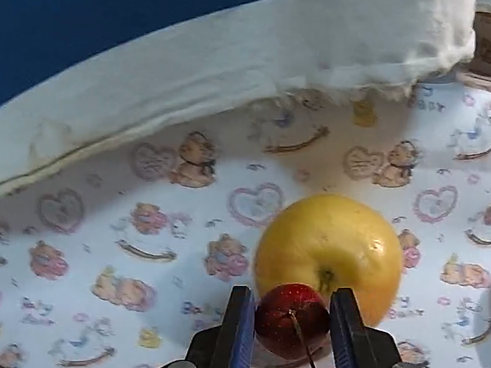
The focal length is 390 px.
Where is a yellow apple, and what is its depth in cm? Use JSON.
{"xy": [329, 243], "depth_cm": 20.2}
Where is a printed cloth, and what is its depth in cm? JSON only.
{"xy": [86, 279], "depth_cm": 24.7}
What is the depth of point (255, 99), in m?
0.17
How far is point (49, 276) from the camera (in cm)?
24.0
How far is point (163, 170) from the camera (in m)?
0.23
